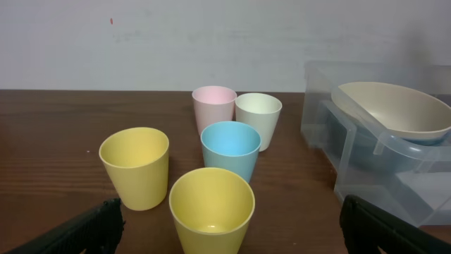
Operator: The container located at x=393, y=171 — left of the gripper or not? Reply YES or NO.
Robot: NO
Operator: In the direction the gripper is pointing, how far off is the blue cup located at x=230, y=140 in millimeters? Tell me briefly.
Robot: 211 millimeters forward.
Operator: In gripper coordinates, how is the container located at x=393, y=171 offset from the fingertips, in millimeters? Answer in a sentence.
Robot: You'd move 177 millimeters to the right, 76 millimeters down and 126 millimeters forward.
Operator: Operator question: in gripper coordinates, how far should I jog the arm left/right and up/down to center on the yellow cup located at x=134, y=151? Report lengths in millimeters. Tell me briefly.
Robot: Move 119 millimeters to the left and 84 millimeters down.
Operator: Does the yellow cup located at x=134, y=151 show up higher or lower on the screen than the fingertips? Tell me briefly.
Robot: In the picture, the yellow cup located at x=134, y=151 appears higher than the fingertips.
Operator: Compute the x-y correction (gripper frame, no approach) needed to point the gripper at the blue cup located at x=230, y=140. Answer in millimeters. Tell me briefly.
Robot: Move 5 millimeters to the right and 85 millimeters down.
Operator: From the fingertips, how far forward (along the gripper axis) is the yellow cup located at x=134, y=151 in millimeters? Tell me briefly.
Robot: It's 178 millimeters.
